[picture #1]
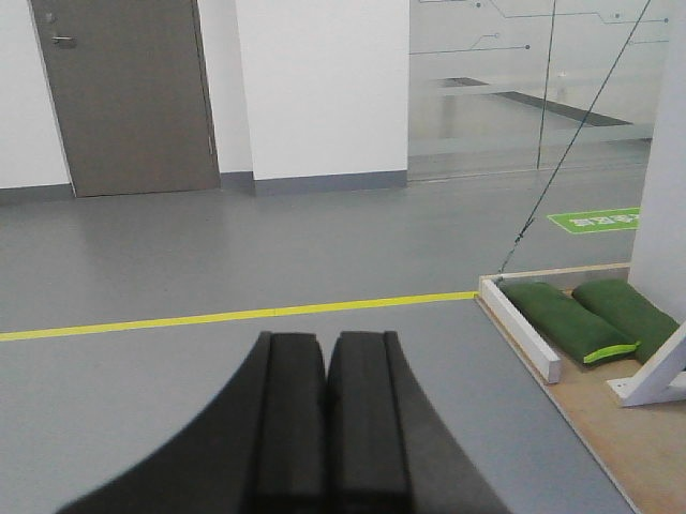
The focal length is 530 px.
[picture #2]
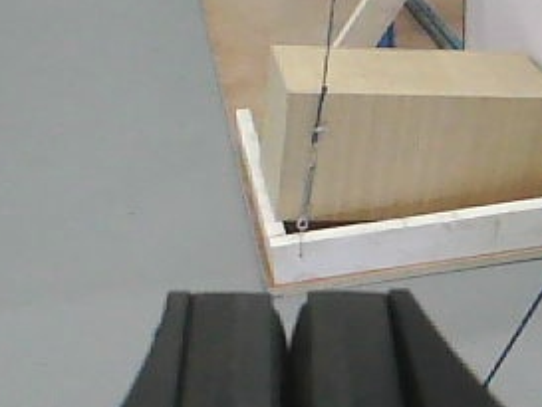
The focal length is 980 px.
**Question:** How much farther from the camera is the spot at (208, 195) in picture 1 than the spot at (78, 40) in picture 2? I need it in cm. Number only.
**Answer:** 57

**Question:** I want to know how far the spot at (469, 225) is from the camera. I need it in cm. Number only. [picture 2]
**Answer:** 162

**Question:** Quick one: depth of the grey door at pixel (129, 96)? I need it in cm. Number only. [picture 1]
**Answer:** 314

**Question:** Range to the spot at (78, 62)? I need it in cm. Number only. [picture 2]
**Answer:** 257

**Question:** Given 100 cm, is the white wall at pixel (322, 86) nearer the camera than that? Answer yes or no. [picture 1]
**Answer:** No.

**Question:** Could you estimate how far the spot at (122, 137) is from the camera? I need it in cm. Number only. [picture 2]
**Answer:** 217

